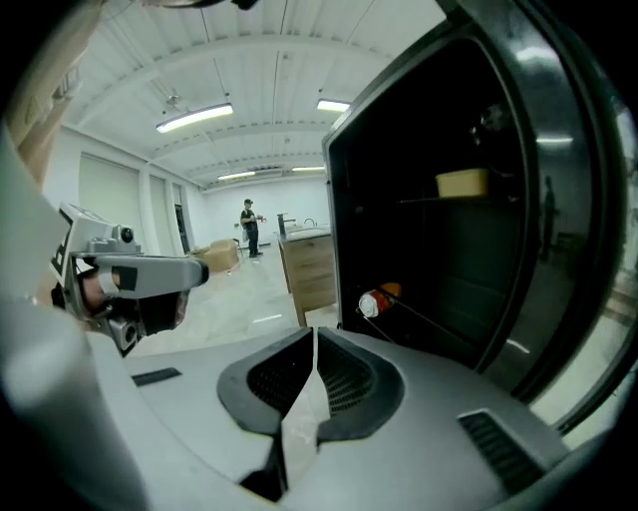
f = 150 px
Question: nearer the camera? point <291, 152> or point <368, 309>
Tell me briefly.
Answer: Between point <291, 152> and point <368, 309>, the one more in the foreground is point <368, 309>.

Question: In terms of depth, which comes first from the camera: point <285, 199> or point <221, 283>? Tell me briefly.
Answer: The nearer to the camera, of point <285, 199> and point <221, 283>, is point <221, 283>.

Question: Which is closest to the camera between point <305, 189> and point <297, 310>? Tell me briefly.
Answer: Between point <305, 189> and point <297, 310>, the lens is nearest to point <297, 310>.

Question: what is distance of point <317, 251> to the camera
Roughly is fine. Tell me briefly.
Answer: From the lens, point <317, 251> is about 3 feet away.

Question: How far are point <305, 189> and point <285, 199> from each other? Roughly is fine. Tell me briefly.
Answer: Straight-line distance, point <305, 189> to point <285, 199>: 3 feet.

